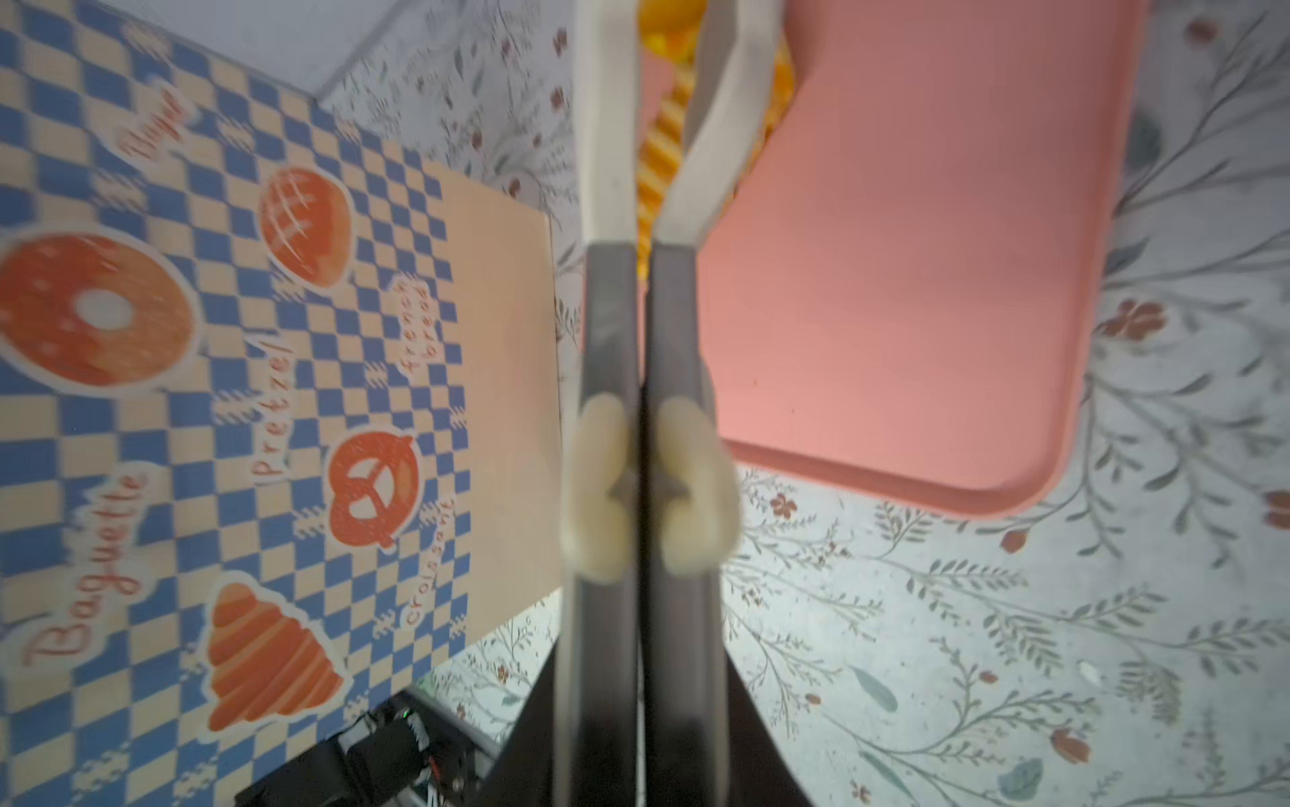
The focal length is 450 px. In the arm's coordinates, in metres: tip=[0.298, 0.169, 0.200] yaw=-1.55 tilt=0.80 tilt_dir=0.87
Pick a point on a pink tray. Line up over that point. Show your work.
Pink tray: pixel (902, 256)
Spot straight below the gripper: (845, 502)
Gap right in the picture: about 0.029 m
Gap up in the picture: about 0.113 m
Picture right, in the arm's axes = (cos(yaw), sin(yaw)) = (cos(-1.55), sin(-1.55)) = (0.021, -1.000)
Picture up, in the arm's axes = (-sin(yaw), cos(yaw)) = (1.000, 0.021)
Move = gap right * picture right + gap up * picture up = 0.029 * (0.021, -1.000) + 0.113 * (1.000, 0.021) = (0.114, -0.027) m
New position = tip + move = (0.298, 0.169) + (0.114, -0.027) = (0.412, 0.142) m
Distance to move = sqrt(0.114^2 + (-0.027)^2) = 0.117 m
Lined up already (within 0.02 m)? 0.117 >= 0.02, so no
